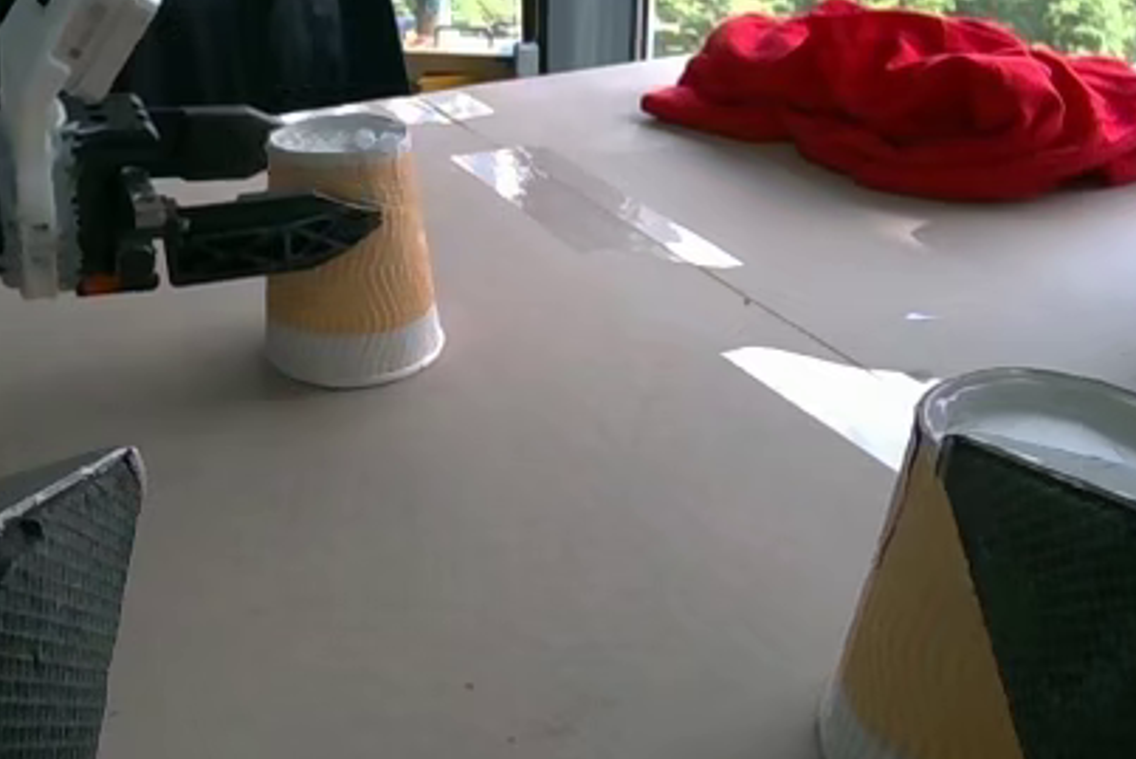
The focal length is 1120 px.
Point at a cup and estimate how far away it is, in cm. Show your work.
Location: (353, 320)
Edge pixels: (355, 114), (355, 385)
Size in pixels = 385 - 114 = 271 px
True size ≈ 9.8 cm
Distance = focal length × true size / size in pixels = 1120 × 9.8 / 271 = 40.5 cm
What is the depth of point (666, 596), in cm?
29.5
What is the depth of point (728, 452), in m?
0.354
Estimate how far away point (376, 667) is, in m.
0.278
